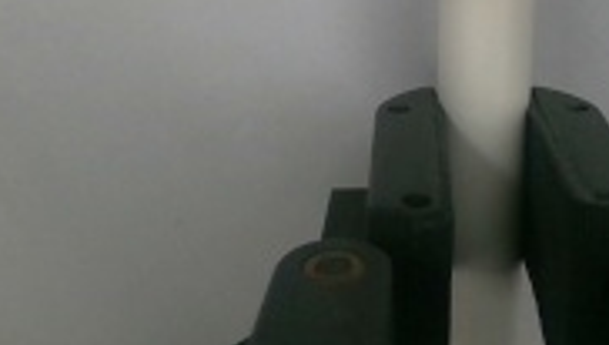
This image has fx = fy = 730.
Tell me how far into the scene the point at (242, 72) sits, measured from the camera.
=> 0.117 m.
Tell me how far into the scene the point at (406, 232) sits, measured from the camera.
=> 0.073 m.
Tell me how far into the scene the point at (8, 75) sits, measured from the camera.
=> 0.119 m.
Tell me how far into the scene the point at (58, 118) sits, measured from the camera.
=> 0.120 m.
